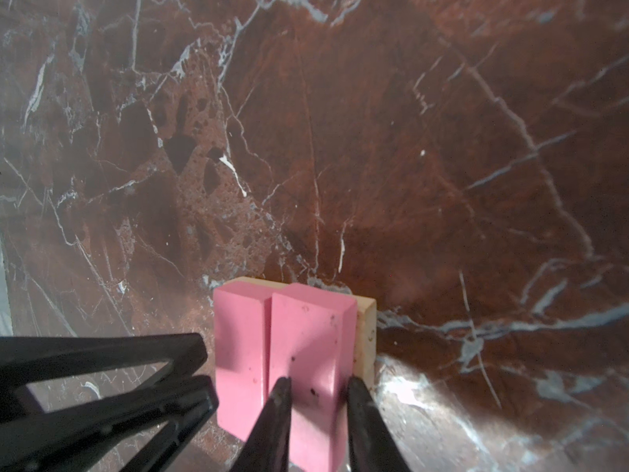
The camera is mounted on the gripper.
[request] From the camera's point of view, is the spot at pixel (361, 328) more than 6 centimetres away?
1: Yes
2: No
[reply] 1: Yes
[request] Which sits further from the lens, the spot at pixel (548, 159) or the spot at pixel (369, 299)?
1: the spot at pixel (369, 299)
2: the spot at pixel (548, 159)
[reply] 1: the spot at pixel (369, 299)
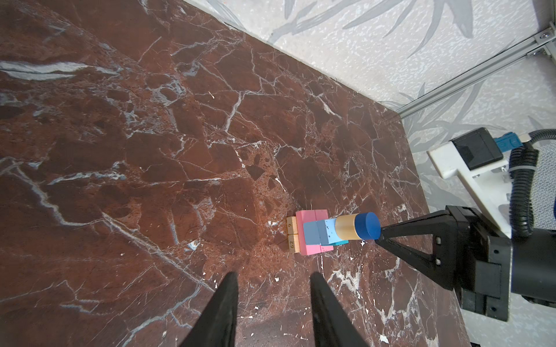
[request] From the camera's point of view, is the spot at pixel (243, 85) more than 84 centimetres away?
1: No
2: Yes
[reply] 1: No
[request] Which sits further from the lens, the spot at pixel (326, 336) or the spot at pixel (428, 118)?
1: the spot at pixel (428, 118)
2: the spot at pixel (326, 336)
[reply] 1: the spot at pixel (428, 118)
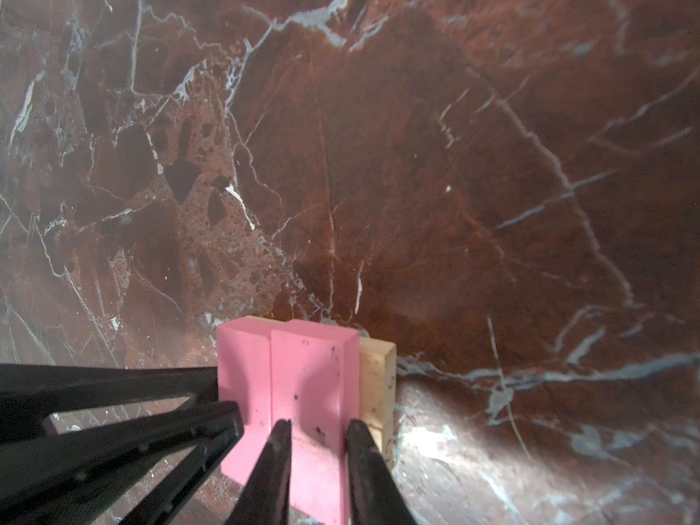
[request] From the camera's point of view, is the spot at pixel (225, 318) more than 9 centimetres away?
1: Yes
2: No
[reply] 1: Yes
[request] Which sits further from the lens, the spot at pixel (123, 426) or the spot at pixel (200, 223)?
1: the spot at pixel (123, 426)
2: the spot at pixel (200, 223)
[reply] 2: the spot at pixel (200, 223)
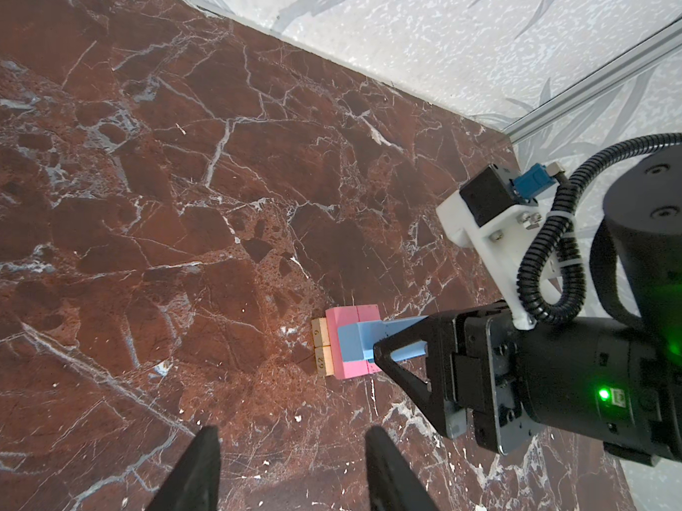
[request] From the camera's point of view, is the spot at pixel (522, 298) more than 40 centimetres away?
1: Yes
2: No
[reply] 2: No
[request] Which sits further from the lens, the spot at pixel (480, 208) or the spot at pixel (415, 415)?
1: the spot at pixel (415, 415)
2: the spot at pixel (480, 208)
[reply] 1: the spot at pixel (415, 415)
